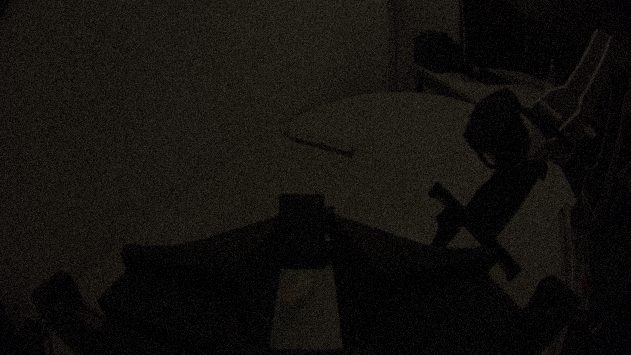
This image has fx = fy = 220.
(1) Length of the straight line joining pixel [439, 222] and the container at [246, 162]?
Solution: 274 millimeters
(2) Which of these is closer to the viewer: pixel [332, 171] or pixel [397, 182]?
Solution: Pixel [332, 171]
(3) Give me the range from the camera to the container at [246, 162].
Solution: 325 millimeters
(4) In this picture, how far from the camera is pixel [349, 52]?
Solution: 942 millimeters
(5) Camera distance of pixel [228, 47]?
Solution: 518 millimeters
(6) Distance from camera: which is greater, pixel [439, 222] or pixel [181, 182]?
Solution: Pixel [181, 182]
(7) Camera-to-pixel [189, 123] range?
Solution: 510 millimeters
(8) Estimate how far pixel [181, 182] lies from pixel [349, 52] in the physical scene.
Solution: 878 millimeters
